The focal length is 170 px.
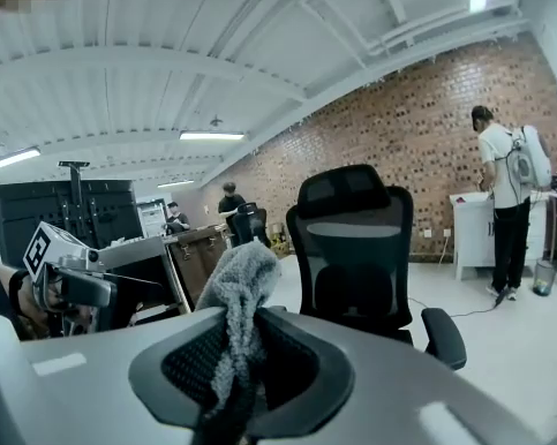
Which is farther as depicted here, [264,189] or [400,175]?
[264,189]

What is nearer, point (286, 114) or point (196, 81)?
point (196, 81)

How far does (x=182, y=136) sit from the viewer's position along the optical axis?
7.131ft

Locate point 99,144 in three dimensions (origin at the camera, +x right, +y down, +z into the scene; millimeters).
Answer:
(-2758, -1261, 1740)

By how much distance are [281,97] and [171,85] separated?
177.5cm

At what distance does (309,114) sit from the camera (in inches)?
107.81

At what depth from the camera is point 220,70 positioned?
155.2 cm

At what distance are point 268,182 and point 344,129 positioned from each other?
1894mm

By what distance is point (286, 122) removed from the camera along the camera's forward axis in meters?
3.02

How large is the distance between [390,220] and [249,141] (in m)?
3.69

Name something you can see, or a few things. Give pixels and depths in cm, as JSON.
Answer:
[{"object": "grey fluffy cloth", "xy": [238, 293], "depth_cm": 9.7}, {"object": "chair", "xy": [356, 254], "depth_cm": 68.3}]

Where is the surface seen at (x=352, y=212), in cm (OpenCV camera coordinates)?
(29.3, -3.8, 68.2)

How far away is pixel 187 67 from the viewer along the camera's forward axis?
128.8cm

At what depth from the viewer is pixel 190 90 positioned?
1816 millimetres

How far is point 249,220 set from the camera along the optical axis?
96.02 inches

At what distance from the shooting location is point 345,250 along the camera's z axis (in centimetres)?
70.3

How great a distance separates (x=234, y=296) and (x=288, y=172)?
340.7 cm

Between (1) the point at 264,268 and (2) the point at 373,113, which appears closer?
(1) the point at 264,268
